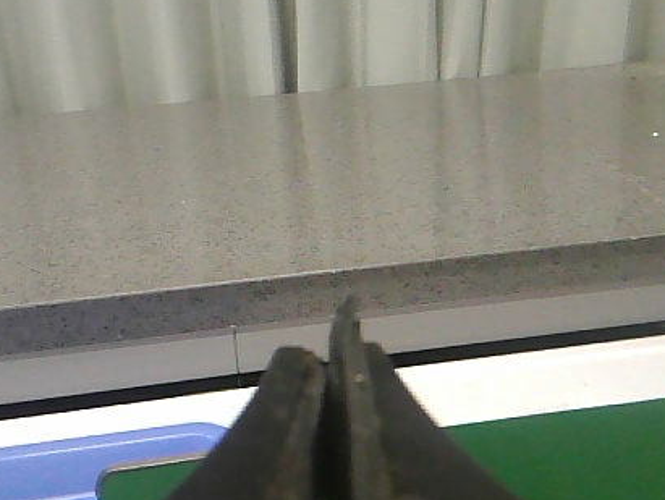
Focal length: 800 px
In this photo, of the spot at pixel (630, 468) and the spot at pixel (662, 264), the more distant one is the spot at pixel (662, 264).
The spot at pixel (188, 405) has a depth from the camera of 605mm.
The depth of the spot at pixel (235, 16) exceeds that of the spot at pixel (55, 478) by 588mm.
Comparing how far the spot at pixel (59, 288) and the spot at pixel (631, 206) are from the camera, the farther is the spot at pixel (631, 206).
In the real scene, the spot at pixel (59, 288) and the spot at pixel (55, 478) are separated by 139mm, point to point.
